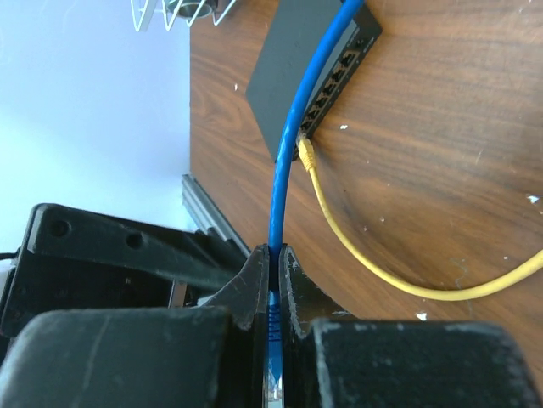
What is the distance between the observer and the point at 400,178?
0.241 meters

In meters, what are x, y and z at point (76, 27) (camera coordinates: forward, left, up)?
(0.543, 0.332, 0.299)

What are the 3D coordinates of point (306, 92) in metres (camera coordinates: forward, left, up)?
(0.126, -0.011, 0.044)

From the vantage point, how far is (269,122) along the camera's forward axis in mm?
343

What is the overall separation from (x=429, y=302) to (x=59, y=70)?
25.69 inches

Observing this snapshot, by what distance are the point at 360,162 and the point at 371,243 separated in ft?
0.221

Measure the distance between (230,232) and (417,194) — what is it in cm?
37.8

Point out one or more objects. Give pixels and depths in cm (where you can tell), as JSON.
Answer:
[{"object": "thin blue cable", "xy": [288, 153]}, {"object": "flat matte-black switch", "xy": [293, 59], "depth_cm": 29.2}]

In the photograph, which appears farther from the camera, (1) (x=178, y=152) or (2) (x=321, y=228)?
(1) (x=178, y=152)

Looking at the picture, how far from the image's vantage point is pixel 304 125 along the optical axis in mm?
307

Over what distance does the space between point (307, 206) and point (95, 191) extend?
0.531m

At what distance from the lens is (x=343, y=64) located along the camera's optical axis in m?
0.255

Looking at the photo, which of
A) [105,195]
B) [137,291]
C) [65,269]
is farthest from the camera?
[105,195]

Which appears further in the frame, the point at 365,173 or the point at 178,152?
the point at 178,152

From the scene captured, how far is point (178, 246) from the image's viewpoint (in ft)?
0.634

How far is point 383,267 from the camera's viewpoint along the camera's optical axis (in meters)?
0.269

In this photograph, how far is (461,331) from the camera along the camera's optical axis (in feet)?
0.107

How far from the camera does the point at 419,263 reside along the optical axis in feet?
0.779
